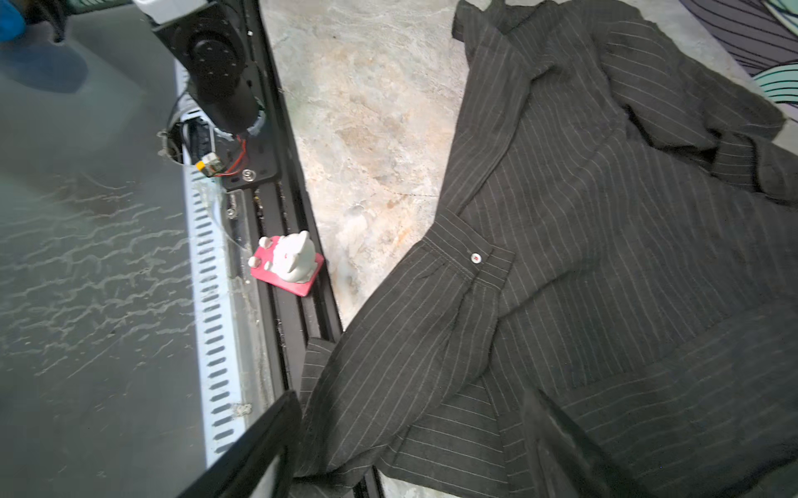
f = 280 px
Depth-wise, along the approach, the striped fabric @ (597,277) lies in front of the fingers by 8.6 in.
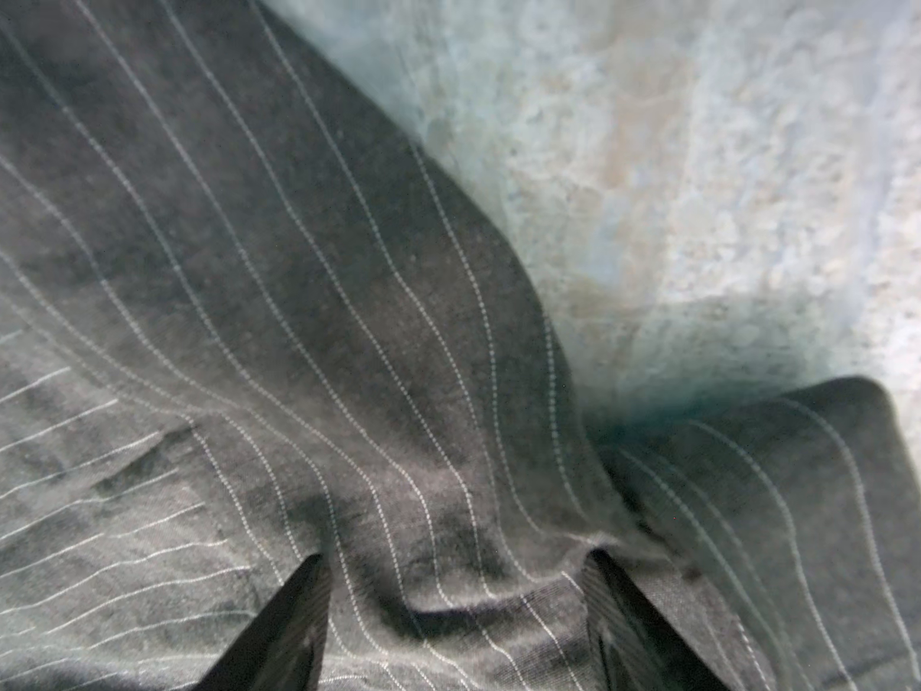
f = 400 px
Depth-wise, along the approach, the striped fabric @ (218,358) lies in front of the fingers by 0.4 in.
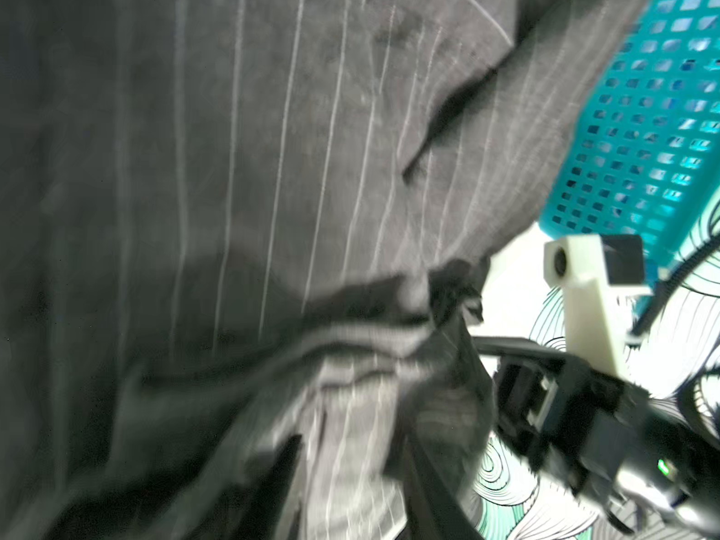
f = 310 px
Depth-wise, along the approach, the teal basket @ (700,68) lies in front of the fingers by 6.8 in.
